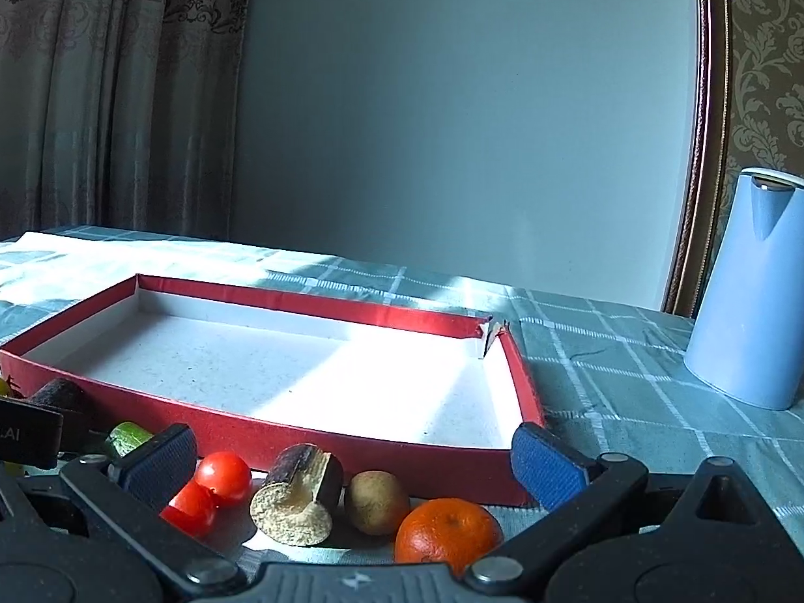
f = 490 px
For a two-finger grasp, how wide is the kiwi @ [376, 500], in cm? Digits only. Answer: 2.8
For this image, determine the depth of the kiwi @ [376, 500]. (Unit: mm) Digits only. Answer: 195
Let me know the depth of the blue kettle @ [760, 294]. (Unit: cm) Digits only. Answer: 34.8
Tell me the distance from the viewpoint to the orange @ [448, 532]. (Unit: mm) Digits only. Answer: 166
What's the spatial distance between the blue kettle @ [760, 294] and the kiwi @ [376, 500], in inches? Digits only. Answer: 16.6
